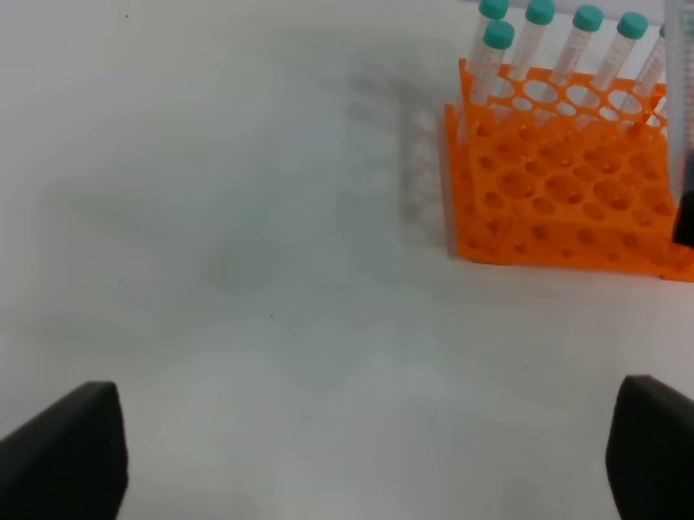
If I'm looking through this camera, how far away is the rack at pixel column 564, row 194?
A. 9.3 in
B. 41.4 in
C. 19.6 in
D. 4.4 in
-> C
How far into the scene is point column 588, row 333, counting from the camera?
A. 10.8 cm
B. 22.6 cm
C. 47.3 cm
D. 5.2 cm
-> C
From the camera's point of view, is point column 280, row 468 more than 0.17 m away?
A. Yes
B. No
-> A
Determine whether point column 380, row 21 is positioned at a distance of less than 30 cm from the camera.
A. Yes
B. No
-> B
